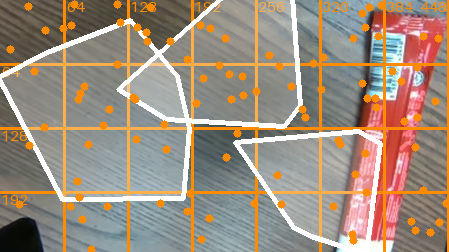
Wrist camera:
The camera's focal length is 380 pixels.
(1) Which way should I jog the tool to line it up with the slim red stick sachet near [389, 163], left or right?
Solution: Right.
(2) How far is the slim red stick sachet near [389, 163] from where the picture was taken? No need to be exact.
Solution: Depth: 21 centimetres.
